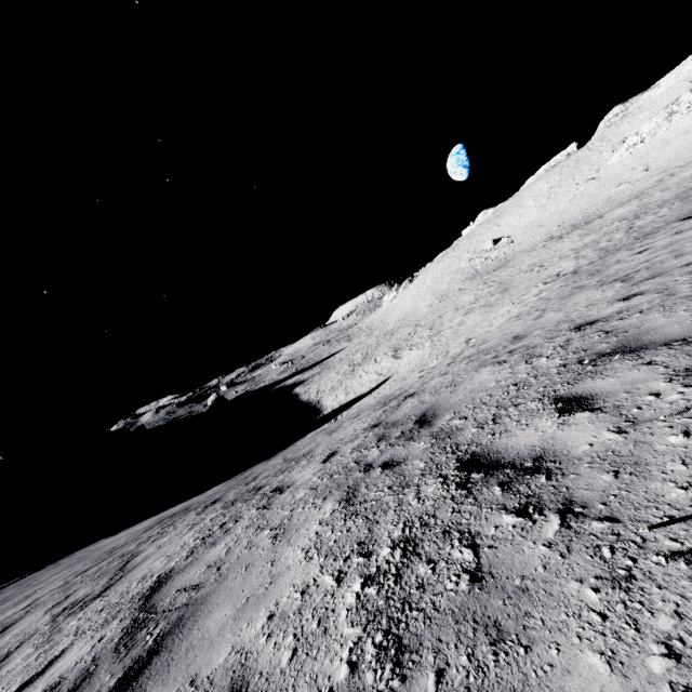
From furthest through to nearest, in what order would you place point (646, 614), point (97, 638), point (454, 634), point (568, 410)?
point (97, 638) → point (568, 410) → point (454, 634) → point (646, 614)

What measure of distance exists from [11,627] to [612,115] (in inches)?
3305

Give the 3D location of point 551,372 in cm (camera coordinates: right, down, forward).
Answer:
(250, 32, 421)

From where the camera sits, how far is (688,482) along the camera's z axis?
66.1 inches

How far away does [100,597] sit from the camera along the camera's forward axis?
5.32m

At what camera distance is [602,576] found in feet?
4.77

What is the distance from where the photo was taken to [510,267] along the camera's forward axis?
40281 millimetres

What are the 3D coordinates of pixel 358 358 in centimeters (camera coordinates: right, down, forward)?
(188, 188, 5231)

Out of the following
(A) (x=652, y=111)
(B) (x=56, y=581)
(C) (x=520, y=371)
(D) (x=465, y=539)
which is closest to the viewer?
(D) (x=465, y=539)

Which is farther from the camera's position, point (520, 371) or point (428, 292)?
point (428, 292)

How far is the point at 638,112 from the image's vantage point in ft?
166

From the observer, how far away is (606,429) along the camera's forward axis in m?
2.44

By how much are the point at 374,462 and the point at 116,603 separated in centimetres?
375

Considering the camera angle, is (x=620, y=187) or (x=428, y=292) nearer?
(x=620, y=187)

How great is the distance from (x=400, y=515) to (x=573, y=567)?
1.39 metres

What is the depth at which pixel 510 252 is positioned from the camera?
50.3 m

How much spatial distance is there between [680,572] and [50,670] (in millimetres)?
5158

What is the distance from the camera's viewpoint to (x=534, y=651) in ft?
4.30

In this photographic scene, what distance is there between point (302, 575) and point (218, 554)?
1.93 metres

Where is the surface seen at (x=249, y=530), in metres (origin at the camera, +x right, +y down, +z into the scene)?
(-1.21, 2.31, 4.34)

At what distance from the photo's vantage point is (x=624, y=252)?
13375 mm

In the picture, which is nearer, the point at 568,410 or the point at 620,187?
the point at 568,410

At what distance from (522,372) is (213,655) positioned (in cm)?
457
